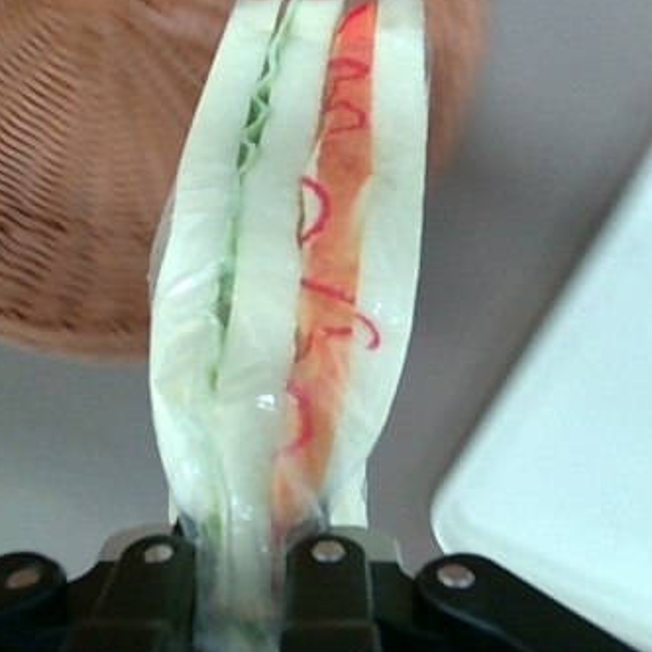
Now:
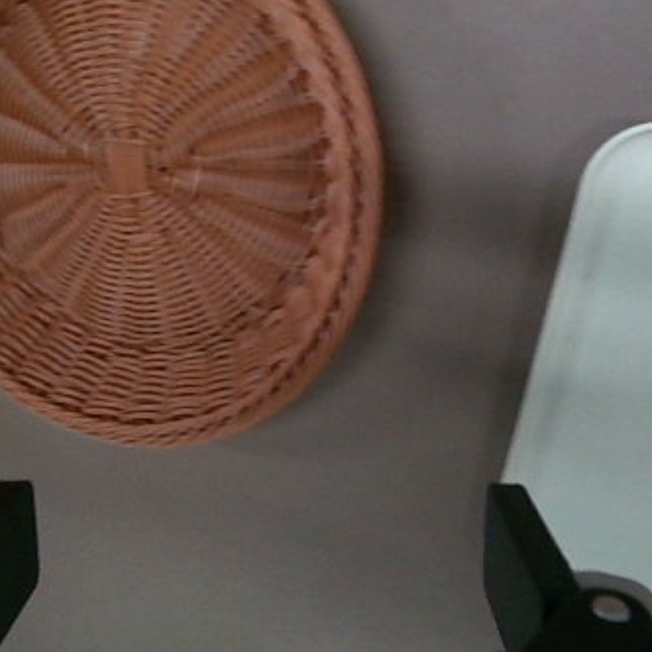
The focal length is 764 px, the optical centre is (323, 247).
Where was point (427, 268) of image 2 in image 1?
[452, 196]
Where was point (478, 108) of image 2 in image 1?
[571, 19]
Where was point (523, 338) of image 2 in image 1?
[538, 297]
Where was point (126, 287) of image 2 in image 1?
[53, 144]
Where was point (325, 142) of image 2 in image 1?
hidden
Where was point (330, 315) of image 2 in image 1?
hidden
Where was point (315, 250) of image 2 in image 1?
hidden
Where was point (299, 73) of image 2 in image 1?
out of view
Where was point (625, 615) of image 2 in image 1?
on the gripper
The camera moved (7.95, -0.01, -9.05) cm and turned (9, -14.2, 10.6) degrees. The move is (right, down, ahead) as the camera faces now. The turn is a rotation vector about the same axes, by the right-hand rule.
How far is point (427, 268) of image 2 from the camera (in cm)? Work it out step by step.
In image 1: (452, 196)
Lens distortion: small
Corrected for the turn = (452, 196) rotated by (-9, 14.2, -10.6) degrees = (657, 274)
Parallax in x = 657 - 427 = 230 px
Pixels from centre = 657 - 323 = 334 px
Depth = (focal length * move right - pixels from centre * move ahead) / parallax = (764 * 7.95 - 334 * (-9.05)) / 230 = (6073.8 - (-3022.7)) / 230 = 9096.5 / 230 = 39.5 cm
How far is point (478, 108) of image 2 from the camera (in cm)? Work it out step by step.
In image 1: (571, 19)
Lens distortion: small
Corrected for the turn = (571, 19) rotated by (-9, 14.2, -10.6) degrees = (746, 64)
Parallax in x = 746 - 478 = 268 px
Pixels from centre = 746 - 323 = 423 px
Depth = (focal length * move right - pixels from centre * move ahead) / parallax = (764 * 7.95 - 423 * (-9.05)) / 268 = (6073.8 - (-3828.15)) / 268 = 9901.95 / 268 = 36.9 cm
